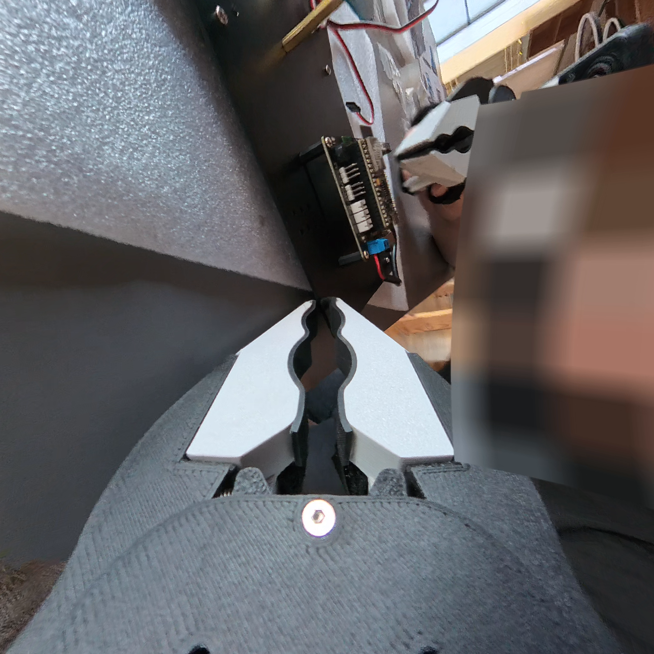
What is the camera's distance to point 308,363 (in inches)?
4.36

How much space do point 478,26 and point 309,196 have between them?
738.5 cm

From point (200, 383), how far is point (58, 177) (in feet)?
0.214

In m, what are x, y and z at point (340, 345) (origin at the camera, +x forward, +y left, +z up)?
(0.104, -0.005, -0.007)

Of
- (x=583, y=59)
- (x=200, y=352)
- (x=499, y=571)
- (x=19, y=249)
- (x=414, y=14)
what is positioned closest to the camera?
(x=499, y=571)

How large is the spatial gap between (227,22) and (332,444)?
32.4 centimetres

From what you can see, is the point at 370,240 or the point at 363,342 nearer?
the point at 363,342

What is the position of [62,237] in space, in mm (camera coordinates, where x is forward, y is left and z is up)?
(73, 70, 24)

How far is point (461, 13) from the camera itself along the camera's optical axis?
456.1 centimetres

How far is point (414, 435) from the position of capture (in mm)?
69

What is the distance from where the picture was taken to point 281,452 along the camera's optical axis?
0.070 metres

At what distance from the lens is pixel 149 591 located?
4.2 cm

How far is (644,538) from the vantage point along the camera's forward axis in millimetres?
206

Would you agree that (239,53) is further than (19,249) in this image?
Yes

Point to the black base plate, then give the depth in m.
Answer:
[279,117], 0.144 m

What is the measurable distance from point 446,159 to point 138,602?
0.890 feet

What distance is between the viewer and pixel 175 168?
98 millimetres

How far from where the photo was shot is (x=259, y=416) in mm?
74
